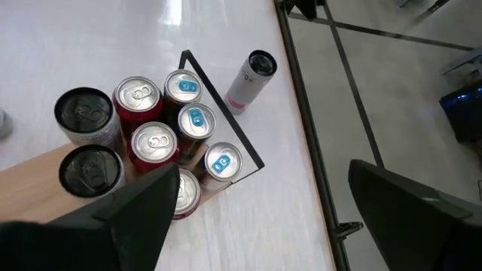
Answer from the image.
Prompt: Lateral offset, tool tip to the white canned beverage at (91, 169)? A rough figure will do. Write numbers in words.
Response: Sixteen centimetres to the left

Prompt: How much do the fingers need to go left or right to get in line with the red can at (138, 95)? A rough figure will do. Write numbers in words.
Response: Fourteen centimetres to the left

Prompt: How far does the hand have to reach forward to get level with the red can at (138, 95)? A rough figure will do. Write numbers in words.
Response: Twenty-two centimetres

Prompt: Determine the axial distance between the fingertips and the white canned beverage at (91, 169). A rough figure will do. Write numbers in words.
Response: Twelve centimetres

